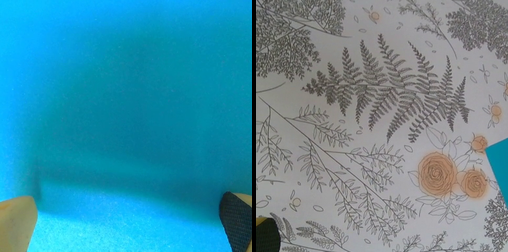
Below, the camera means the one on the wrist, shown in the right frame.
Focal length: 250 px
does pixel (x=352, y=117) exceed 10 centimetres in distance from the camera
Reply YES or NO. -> YES.
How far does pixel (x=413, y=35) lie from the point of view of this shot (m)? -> 0.254 metres.
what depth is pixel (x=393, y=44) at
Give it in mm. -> 245 millimetres.
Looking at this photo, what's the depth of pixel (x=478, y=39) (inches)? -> 10.9 inches.
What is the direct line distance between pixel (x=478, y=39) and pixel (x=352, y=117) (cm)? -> 17.0 centimetres.
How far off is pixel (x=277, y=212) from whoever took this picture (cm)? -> 18.8 centimetres.
